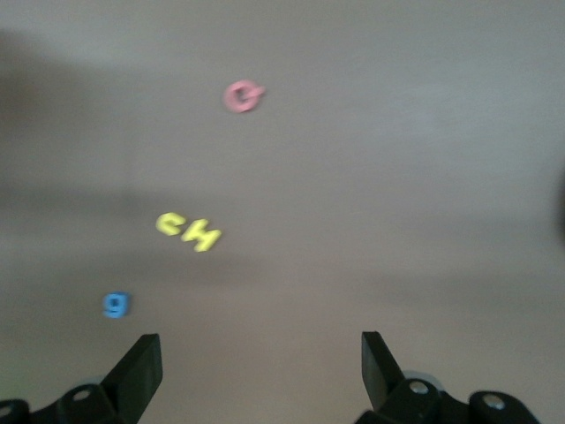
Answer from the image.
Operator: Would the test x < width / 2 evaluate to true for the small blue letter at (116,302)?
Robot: Yes.
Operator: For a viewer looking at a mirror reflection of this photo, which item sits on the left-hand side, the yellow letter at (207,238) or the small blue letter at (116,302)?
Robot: The yellow letter.
